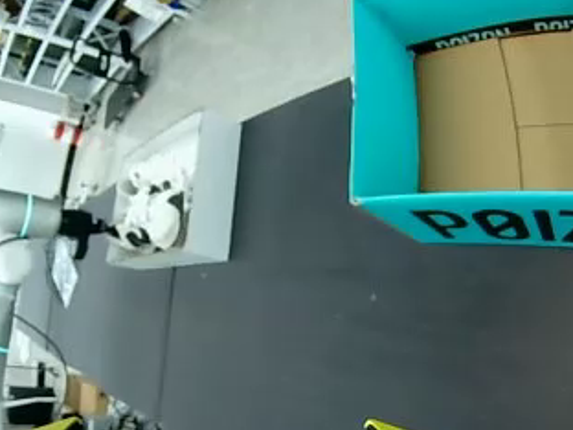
Prompt: Judging from the image, how far is the teal box at pixel column 553, row 223 from pixel column 32, row 204? [metres]
Response: ~0.893 m

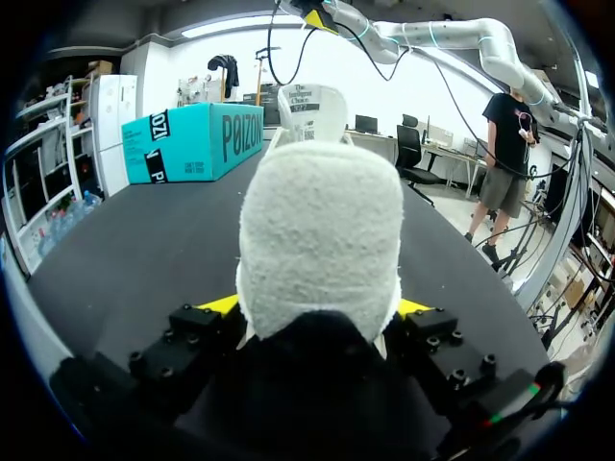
Prompt: Judging from the image, how far is the teal shoebox at pixel column 192, row 139 from pixel column 164, row 305? [metres]
Response: ~0.316 m

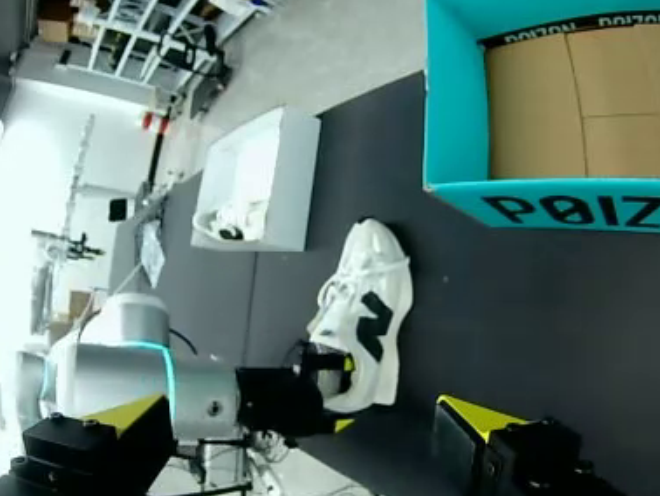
Prompt: Judging from the image, how far is the shoe at pixel column 364, row 315 from pixel column 540, row 404? [metres]
Response: ~0.265 m

